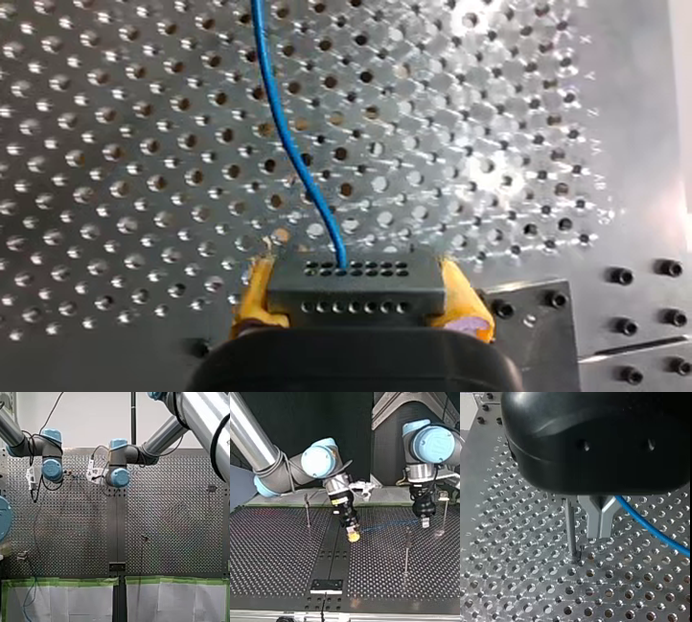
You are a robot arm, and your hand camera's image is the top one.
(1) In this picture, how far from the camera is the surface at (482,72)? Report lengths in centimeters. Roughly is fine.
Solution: 27
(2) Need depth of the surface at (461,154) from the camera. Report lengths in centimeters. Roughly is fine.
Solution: 27
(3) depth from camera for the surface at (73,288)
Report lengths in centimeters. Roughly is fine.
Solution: 27
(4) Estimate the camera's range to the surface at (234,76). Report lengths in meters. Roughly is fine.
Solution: 0.27
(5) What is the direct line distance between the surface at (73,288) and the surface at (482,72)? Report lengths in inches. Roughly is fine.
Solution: 10
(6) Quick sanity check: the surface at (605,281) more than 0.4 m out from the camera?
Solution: no
